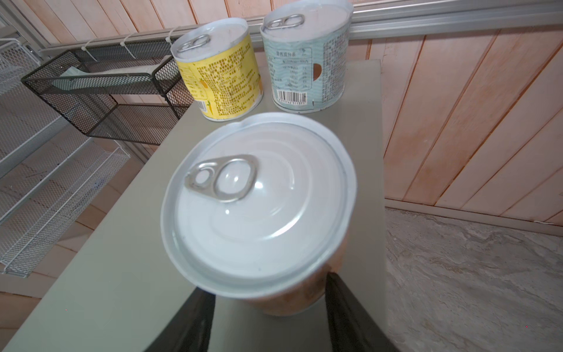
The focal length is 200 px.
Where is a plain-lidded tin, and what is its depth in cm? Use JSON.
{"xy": [212, 52], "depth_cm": 16.1}
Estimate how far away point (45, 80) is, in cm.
34.5
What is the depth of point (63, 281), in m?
0.139
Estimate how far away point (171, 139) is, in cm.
21.0
